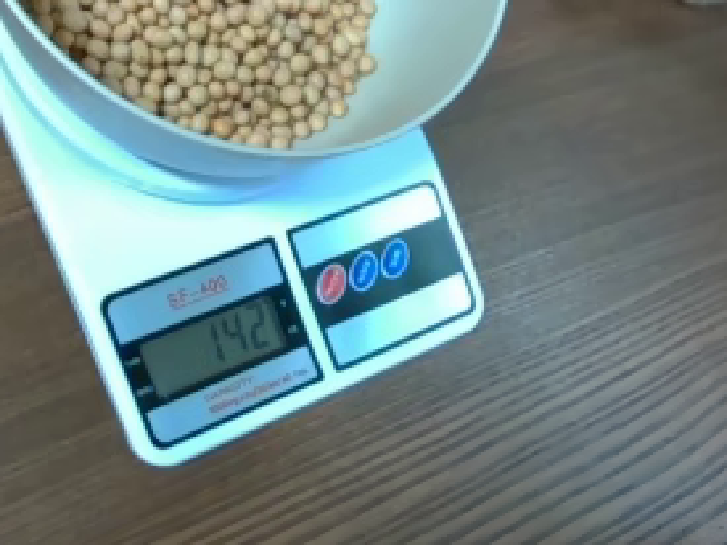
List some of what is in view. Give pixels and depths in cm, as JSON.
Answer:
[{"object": "scale", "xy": [276, 337], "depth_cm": 30.8}, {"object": "bowl", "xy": [471, 6], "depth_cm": 28.1}]

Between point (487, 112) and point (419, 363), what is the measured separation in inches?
4.74

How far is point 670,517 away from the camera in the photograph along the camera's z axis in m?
0.384

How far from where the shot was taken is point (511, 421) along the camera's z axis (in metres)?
0.361

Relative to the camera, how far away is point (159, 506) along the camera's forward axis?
0.294 m

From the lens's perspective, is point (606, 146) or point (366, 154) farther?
point (606, 146)

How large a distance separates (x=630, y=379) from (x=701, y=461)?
2.01 inches

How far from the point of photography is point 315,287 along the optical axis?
31.7cm

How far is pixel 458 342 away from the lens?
359mm

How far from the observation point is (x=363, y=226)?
0.329 m

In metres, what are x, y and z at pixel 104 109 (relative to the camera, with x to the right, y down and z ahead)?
(-0.069, -0.043, 0.224)

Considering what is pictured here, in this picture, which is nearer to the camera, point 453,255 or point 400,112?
point 400,112

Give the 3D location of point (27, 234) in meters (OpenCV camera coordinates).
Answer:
(-0.119, -0.014, 0.296)

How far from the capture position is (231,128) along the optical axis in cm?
28.2

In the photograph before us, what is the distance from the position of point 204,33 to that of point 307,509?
173 mm

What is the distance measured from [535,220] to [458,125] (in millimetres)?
54

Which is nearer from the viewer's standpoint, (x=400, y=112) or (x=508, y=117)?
(x=400, y=112)

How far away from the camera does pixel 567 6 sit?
42.7 centimetres
